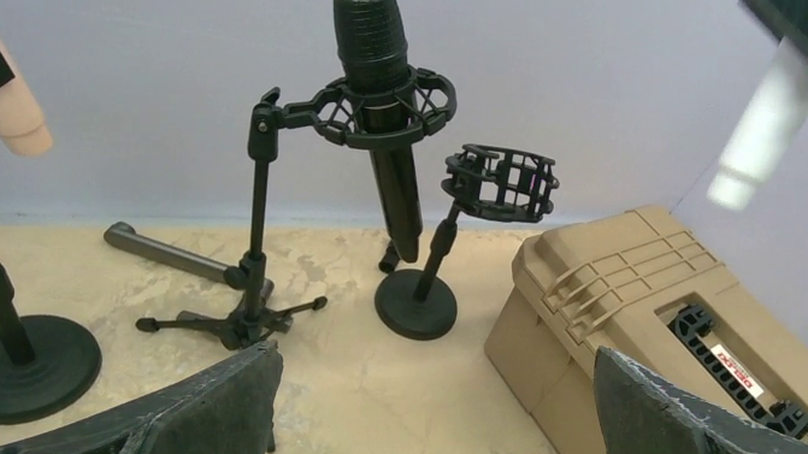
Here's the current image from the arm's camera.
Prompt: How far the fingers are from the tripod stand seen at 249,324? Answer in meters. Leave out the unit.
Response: 0.412

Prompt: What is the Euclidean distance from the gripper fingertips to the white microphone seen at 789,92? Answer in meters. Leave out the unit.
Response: 0.257

